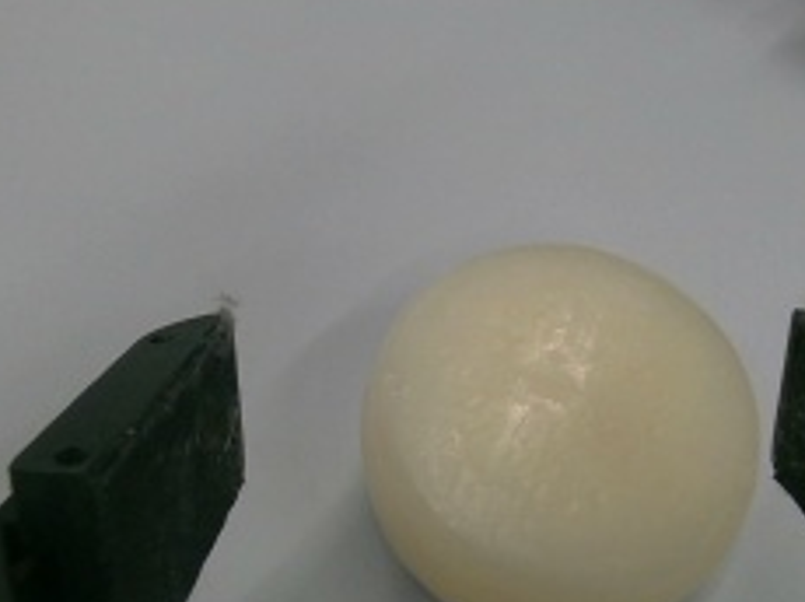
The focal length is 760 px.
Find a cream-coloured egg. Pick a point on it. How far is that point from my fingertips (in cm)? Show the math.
Where the fingertips would meet: at (495, 365), depth ≈ 11.4 cm
Cream-coloured egg: at (561, 428), depth ≈ 12.0 cm
Forward = object depth - fingertip depth = 12.0 - 11.4 = 0.6 cm
Right of the fingertips ≈ 1.1 cm
Down from the fingertips ≈ 1.0 cm
Straight-line distance = √(forward² + right² + down²) = √(0.6² + 1.1² + 1.0²) = 1.6 cm
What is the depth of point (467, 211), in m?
0.185
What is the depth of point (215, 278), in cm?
17.2
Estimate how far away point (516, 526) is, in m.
0.113
